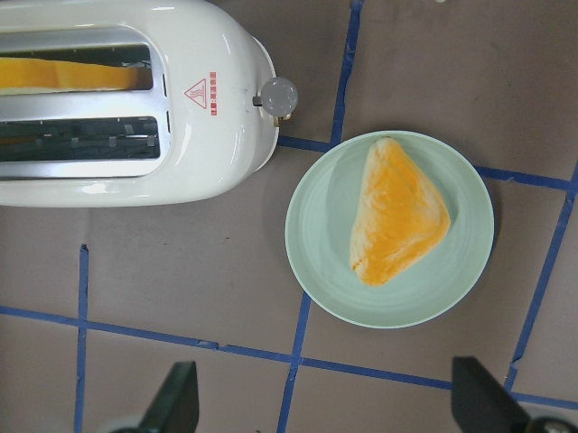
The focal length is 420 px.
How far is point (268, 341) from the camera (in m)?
0.464
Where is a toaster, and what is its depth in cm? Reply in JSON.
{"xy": [181, 137], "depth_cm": 25.9}
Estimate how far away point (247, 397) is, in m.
0.483
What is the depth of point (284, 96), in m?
0.265
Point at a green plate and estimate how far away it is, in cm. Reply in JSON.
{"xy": [432, 284], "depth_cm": 43.0}
